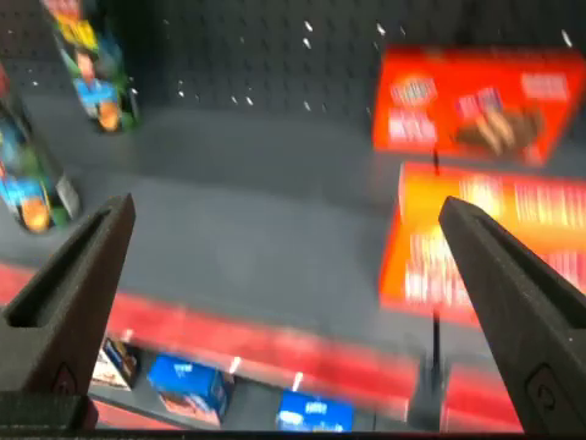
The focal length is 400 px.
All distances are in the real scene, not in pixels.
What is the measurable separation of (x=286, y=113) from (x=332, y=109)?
60mm

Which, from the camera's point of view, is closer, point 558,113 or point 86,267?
point 86,267

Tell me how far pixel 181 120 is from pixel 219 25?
0.417 ft

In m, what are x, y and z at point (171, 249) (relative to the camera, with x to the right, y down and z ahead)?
(-0.115, 0.028, 0.369)

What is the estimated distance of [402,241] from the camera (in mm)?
278

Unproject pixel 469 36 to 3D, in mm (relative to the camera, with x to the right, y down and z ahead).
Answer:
(179, -188, 420)

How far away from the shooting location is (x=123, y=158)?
46.7cm

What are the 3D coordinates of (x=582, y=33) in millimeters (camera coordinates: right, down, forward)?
(276, -178, 402)

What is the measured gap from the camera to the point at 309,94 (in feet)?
1.63

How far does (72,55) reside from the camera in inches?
17.05

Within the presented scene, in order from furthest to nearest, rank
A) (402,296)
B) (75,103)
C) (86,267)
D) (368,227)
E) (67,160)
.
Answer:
(75,103), (67,160), (368,227), (402,296), (86,267)

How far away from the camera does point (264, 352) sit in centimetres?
32.3

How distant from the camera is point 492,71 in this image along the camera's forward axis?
394 mm

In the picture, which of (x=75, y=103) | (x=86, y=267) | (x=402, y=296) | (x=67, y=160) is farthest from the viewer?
(x=75, y=103)

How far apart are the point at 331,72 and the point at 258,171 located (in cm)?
14.9

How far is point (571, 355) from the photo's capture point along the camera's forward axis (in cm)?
7.5

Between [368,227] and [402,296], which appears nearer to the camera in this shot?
[402,296]

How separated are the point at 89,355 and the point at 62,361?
0.043ft

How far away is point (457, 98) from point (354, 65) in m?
0.12

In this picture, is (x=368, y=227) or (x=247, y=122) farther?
(x=247, y=122)

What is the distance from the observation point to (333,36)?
1.453 feet

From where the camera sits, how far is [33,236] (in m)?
0.38

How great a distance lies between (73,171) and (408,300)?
0.39m
